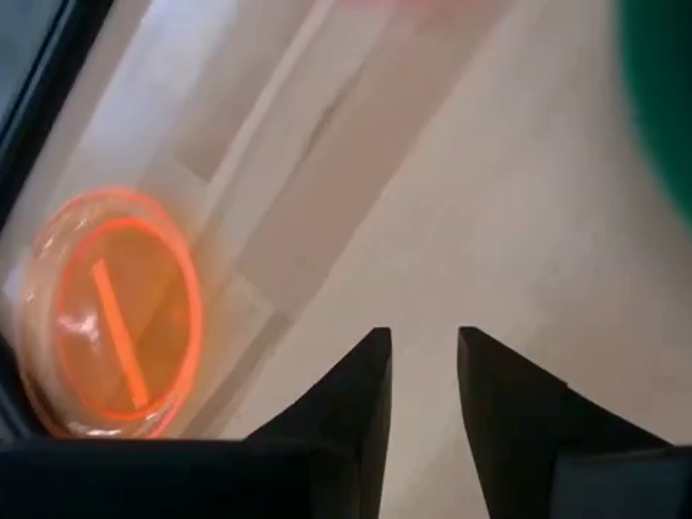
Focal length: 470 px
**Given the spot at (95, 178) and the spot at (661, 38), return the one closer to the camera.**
The spot at (661, 38)

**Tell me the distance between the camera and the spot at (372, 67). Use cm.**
Roughly 23.7 centimeters

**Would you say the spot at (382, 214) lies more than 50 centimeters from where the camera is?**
No

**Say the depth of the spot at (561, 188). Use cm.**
Roughly 19.3 centimeters

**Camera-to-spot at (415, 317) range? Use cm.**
Roughly 21.9 centimeters

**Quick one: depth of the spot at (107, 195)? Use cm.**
Roughly 31.8 centimeters

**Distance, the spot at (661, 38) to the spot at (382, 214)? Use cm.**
Roughly 13.6 centimeters

